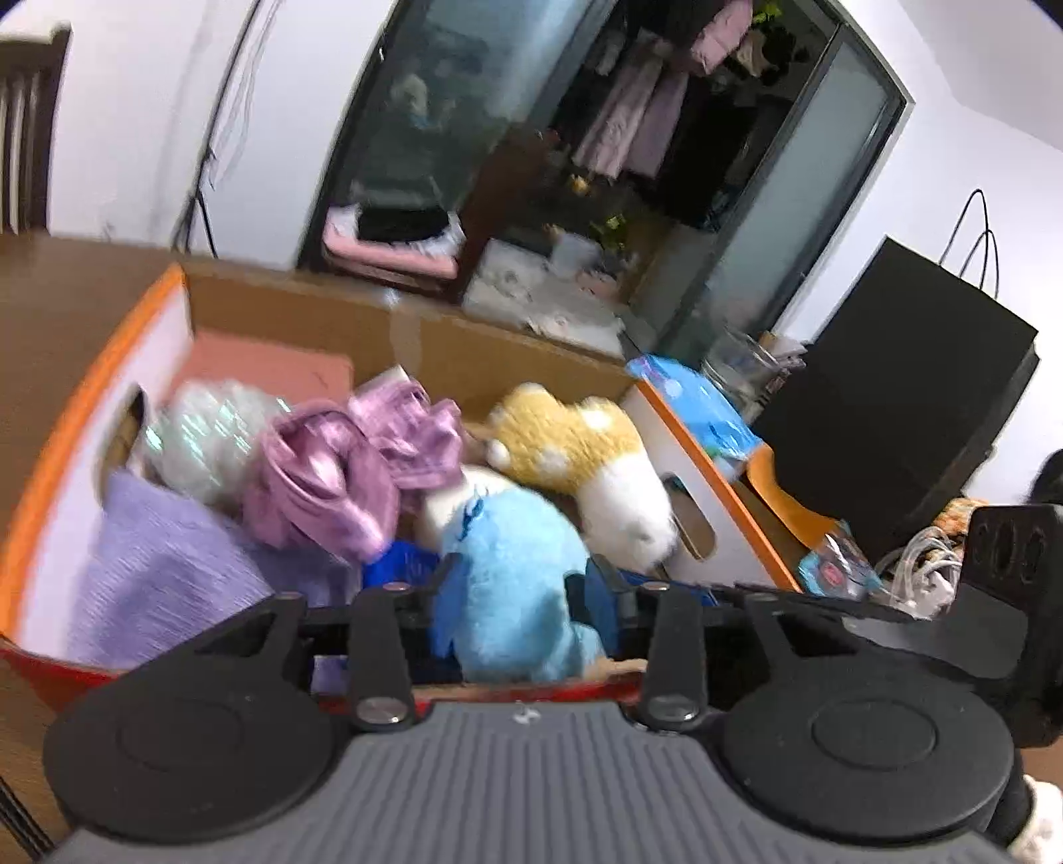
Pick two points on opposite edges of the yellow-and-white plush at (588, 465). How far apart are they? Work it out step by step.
Real size ≈ 13.4 cm
Endpoints: (507, 396), (676, 540)
Apparent size = √((676 − 507)² + (540 − 396)²) = 222 px
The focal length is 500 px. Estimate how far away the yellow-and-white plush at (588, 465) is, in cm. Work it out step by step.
Distance from the camera = focal length × real size / apparent size = 500 × 13.4 / 222 = 30.2 cm
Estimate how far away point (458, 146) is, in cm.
159.8
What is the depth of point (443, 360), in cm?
31.0
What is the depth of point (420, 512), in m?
0.228
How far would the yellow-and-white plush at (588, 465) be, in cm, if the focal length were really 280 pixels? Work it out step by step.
Distance from the camera = focal length × real size / apparent size = 280 × 13.4 / 222 = 16.9 cm
